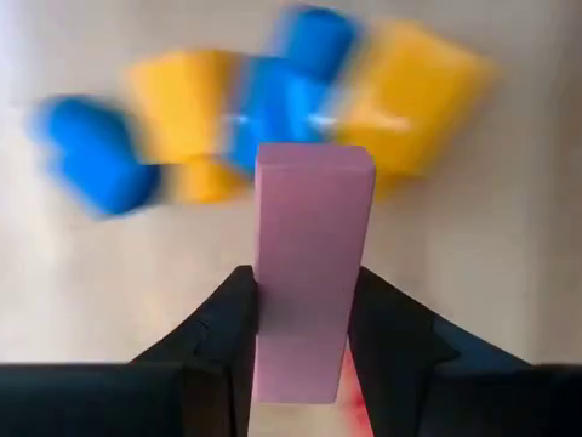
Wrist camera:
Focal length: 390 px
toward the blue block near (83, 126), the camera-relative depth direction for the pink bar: farther
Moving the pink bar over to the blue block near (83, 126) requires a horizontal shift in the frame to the left.
